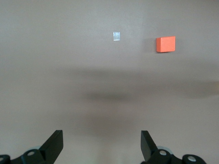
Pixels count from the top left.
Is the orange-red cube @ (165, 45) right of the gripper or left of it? Right, as far as I can tell.
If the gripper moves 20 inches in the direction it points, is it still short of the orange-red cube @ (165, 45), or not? no
